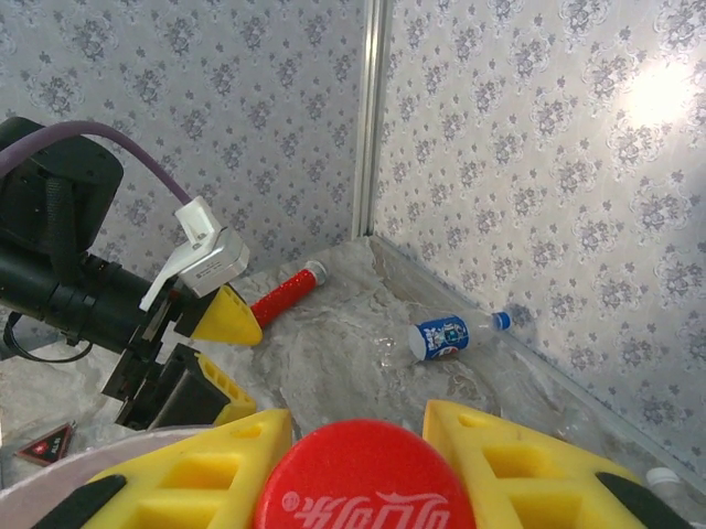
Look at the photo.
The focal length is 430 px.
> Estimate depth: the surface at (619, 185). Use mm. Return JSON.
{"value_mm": 545}
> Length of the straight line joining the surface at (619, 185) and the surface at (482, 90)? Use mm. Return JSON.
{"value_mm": 252}
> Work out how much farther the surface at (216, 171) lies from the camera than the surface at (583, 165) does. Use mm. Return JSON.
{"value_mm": 186}
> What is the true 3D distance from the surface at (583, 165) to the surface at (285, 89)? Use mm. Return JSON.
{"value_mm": 501}
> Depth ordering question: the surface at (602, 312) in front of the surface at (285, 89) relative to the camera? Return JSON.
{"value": true}
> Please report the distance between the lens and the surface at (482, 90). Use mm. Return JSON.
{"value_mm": 668}
